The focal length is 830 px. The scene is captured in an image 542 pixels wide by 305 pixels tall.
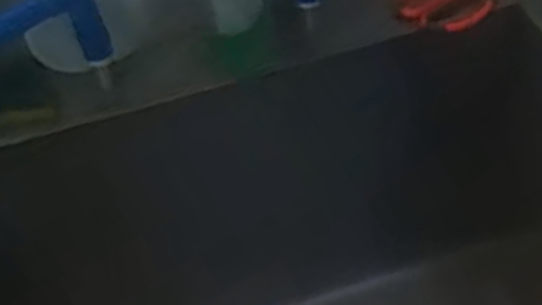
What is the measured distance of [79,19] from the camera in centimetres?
74.2

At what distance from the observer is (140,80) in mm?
795

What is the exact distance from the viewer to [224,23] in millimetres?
734

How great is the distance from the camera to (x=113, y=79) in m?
0.79

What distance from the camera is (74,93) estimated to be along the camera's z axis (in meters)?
0.79

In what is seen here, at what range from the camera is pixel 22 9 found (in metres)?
0.71

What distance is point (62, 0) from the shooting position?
0.73 m

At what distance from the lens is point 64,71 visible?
77.8cm

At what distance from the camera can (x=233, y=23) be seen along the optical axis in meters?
0.74
